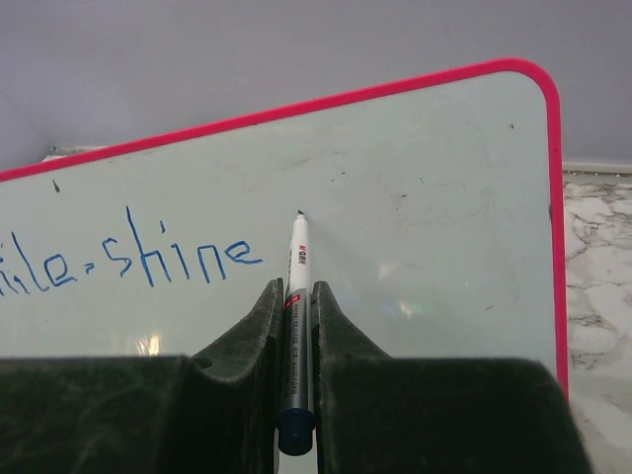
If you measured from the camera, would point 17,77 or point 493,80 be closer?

Point 493,80.

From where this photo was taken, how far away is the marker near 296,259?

15.8 centimeters from the camera.

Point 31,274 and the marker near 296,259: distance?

Approximately 18.1 centimeters.

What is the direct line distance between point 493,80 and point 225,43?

~42.3 centimeters

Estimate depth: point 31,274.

About 23.1 centimeters from the camera.

